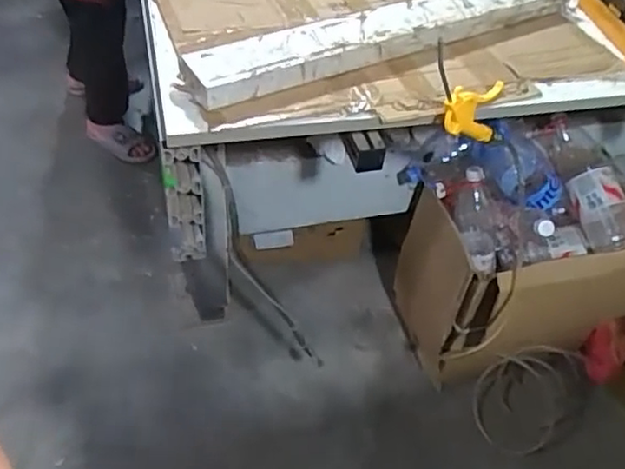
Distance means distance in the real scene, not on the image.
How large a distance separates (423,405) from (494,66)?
2.851ft

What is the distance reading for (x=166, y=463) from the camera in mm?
1448

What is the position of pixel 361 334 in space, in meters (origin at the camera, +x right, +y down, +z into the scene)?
(0.128, 0.262, 1.674)

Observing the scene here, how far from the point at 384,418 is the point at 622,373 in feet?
2.00

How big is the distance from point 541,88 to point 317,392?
0.92 m

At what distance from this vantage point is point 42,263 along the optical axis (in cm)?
180.3

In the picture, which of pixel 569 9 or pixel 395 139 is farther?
pixel 395 139

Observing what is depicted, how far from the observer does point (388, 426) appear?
4.845 feet

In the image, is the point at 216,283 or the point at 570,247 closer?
the point at 570,247

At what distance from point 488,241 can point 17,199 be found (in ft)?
4.98

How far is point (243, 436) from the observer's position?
57.31 inches

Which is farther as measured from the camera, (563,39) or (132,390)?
(132,390)

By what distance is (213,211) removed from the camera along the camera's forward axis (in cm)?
135.4

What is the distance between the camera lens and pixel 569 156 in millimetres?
1394

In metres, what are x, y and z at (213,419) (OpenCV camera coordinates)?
(-0.230, 0.425, 1.474)

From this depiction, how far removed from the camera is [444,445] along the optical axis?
1486 millimetres

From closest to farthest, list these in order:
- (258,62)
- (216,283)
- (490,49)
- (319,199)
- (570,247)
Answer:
(258,62), (490,49), (570,247), (319,199), (216,283)

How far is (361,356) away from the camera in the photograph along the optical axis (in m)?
1.62

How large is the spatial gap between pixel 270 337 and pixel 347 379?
0.756ft

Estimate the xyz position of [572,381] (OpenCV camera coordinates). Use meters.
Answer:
(0.653, 0.367, 1.615)

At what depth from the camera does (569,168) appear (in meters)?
1.43

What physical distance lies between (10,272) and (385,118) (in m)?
1.39

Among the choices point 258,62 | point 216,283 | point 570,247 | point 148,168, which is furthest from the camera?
point 148,168
